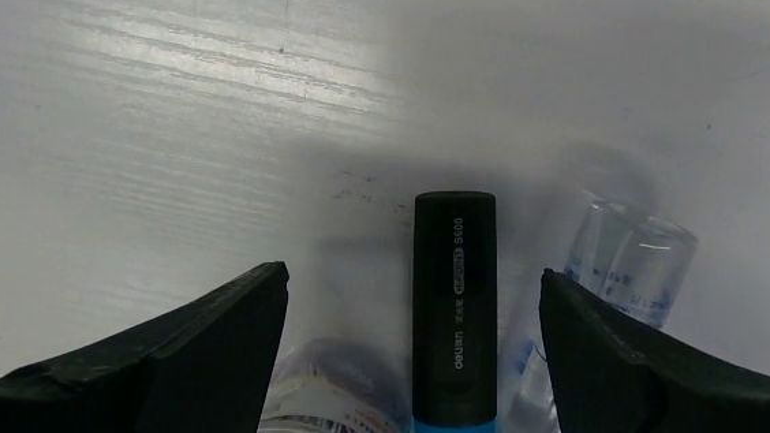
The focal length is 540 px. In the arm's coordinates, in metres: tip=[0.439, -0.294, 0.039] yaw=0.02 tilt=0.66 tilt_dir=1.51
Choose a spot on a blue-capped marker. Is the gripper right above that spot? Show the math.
Blue-capped marker: at (455, 336)
Going straight down, the gripper lands at: (408, 264)
Offset right in the image ~ 0.014 m
Offset up in the image ~ -0.021 m
Image right, in the arm's axes = (cos(yaw), sin(yaw)) = (cos(0.02), sin(0.02)) = (1.000, 0.020)
Image up, in the arm's axes = (-sin(yaw), cos(yaw)) = (-0.020, 1.000)
Move = offset right * image right + offset up * image up = 0.014 * (1.000, 0.020) + (-0.021) * (-0.020, 1.000) = (0.014, -0.021) m
Target = tip + move = (0.439, -0.294) + (0.014, -0.021) = (0.453, -0.315) m
Distance to move = sqrt(0.014**2 + (-0.021)**2) = 0.025 m
Lined up (within 0.02 m)? 0.025 >= 0.02, so no
